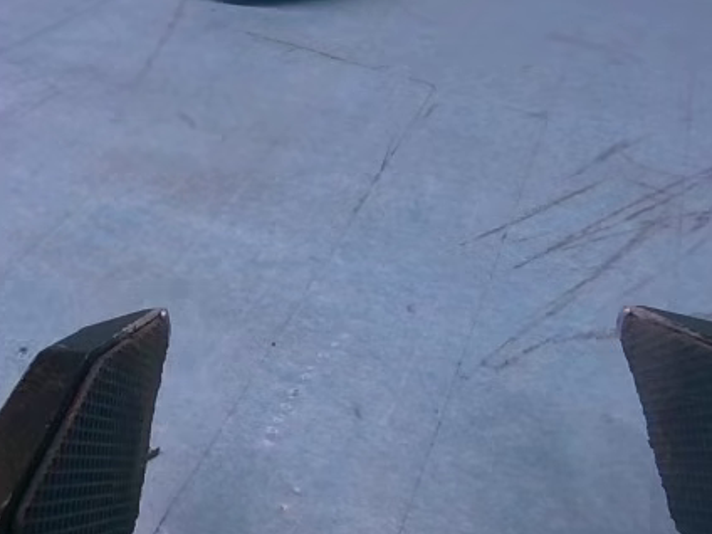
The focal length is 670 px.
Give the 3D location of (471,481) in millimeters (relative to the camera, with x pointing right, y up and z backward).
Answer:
(20, -37, -117)

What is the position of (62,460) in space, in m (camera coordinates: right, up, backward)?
(-0.029, -0.019, -0.065)

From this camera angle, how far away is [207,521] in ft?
0.368

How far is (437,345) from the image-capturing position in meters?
0.139

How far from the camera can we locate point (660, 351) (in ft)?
0.308

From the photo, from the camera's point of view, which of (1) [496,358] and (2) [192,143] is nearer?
(1) [496,358]

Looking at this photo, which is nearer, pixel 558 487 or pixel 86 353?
pixel 86 353

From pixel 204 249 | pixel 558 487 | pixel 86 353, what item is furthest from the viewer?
pixel 204 249

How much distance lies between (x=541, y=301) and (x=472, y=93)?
0.089 m

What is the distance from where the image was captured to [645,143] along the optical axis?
19.0 centimetres

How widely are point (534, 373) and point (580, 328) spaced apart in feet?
0.054

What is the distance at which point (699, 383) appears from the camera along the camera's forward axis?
0.085 m

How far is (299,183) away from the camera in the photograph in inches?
7.05

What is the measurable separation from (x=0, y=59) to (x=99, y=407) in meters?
0.212

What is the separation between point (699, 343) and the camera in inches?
3.34

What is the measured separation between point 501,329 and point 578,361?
0.016 metres

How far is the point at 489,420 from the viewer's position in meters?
0.126

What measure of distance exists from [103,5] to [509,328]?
0.729ft

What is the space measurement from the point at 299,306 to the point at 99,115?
10.8 centimetres

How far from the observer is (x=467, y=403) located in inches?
5.06

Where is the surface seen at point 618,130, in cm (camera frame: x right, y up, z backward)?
(7.6, 4.0, -19.5)

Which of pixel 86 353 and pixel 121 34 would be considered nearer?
pixel 86 353

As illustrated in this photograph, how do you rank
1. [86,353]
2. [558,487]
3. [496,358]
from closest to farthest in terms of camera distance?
[86,353]
[558,487]
[496,358]
